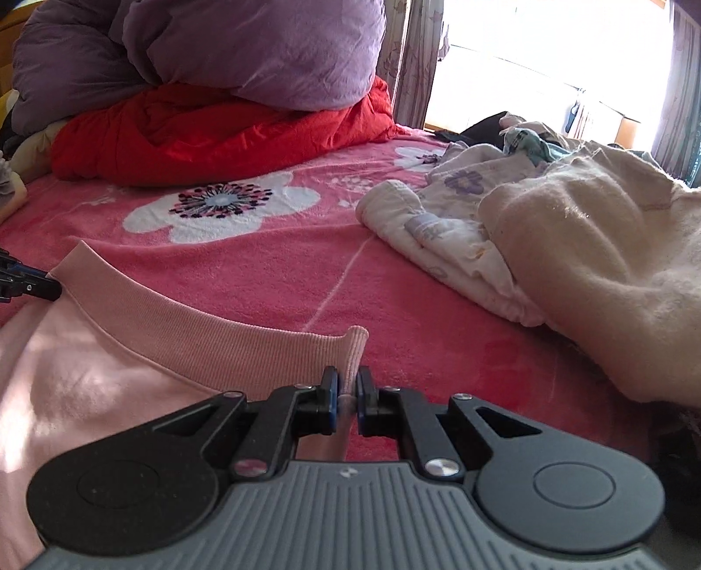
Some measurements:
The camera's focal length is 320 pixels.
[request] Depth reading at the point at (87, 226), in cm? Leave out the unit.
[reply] 29.9
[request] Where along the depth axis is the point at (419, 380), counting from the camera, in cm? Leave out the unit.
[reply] 20.3
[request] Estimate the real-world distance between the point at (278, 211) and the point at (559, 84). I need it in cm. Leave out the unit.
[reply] 314.8
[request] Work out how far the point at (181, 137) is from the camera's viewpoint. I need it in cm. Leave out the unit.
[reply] 36.8
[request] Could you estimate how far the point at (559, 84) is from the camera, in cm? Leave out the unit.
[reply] 198.3
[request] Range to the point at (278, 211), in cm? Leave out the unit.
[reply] 36.0
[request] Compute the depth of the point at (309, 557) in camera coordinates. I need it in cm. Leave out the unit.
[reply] 3.6
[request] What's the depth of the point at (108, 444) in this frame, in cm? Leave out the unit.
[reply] 5.3
